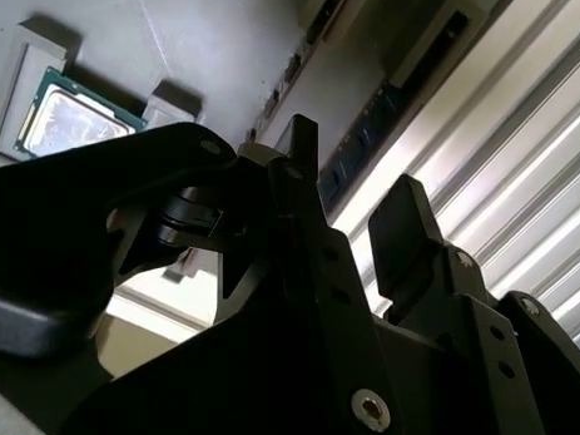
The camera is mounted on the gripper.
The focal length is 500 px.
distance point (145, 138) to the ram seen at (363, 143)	97 mm.
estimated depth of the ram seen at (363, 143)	179 mm.
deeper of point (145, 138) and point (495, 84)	Point (495, 84).
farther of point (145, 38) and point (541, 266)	Point (541, 266).
